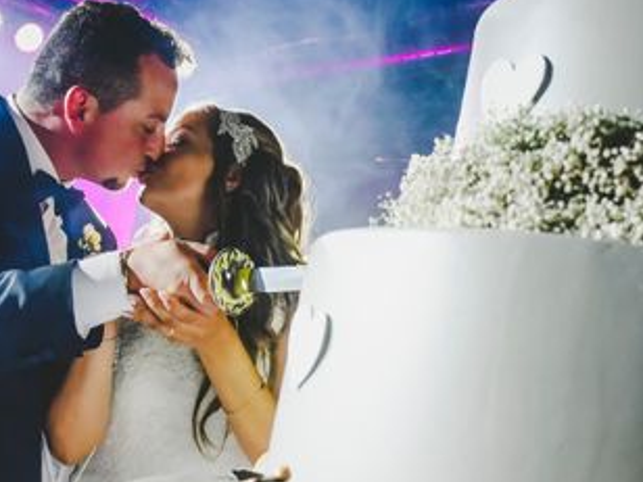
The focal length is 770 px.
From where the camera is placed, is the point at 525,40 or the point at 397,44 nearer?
the point at 525,40

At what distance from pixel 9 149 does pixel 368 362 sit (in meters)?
1.54

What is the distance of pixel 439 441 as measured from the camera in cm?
125

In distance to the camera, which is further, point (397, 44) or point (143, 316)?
point (397, 44)

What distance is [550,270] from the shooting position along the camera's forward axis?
1238mm

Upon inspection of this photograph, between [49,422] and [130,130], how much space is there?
3.37 feet

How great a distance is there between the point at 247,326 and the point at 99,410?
67 cm

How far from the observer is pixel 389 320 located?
54.2 inches

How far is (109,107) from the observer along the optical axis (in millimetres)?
2693

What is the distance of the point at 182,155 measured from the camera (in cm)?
311

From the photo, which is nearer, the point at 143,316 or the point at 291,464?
the point at 291,464

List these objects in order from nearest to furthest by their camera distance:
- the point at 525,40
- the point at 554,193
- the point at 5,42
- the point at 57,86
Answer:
the point at 554,193 < the point at 525,40 < the point at 57,86 < the point at 5,42

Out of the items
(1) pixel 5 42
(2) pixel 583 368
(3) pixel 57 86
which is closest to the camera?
(2) pixel 583 368

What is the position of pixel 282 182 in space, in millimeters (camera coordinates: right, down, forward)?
(-155, -235, 3189)

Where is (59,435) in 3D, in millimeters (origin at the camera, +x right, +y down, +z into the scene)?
(-867, 646, 2565)

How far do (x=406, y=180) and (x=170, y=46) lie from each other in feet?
4.90

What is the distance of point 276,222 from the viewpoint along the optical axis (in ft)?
10.3

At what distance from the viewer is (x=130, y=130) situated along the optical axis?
2742 mm

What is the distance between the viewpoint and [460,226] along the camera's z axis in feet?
5.02

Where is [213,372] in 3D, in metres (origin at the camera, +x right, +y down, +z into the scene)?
(-0.37, 0.46, 2.66)

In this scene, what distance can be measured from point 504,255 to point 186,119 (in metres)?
2.22

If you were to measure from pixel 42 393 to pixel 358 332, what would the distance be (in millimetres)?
1421

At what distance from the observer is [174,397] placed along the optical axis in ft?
9.48
